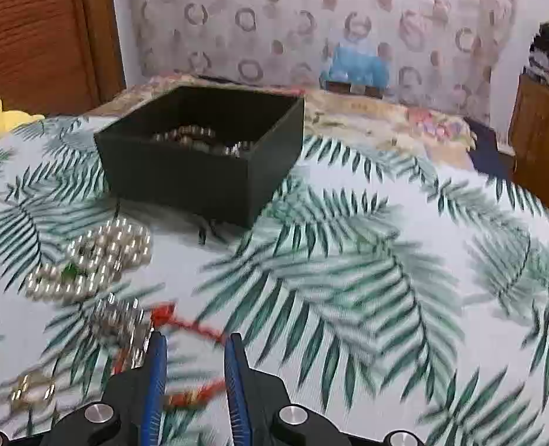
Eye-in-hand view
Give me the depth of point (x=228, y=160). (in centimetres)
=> 21.9 centimetres.
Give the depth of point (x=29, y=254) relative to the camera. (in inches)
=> 8.7 inches.
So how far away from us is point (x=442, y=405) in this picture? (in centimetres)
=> 15.1 centimetres.
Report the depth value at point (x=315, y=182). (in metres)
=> 0.303 metres.
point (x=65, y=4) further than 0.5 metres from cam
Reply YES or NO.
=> YES.
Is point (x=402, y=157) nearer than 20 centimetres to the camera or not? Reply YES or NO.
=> NO.
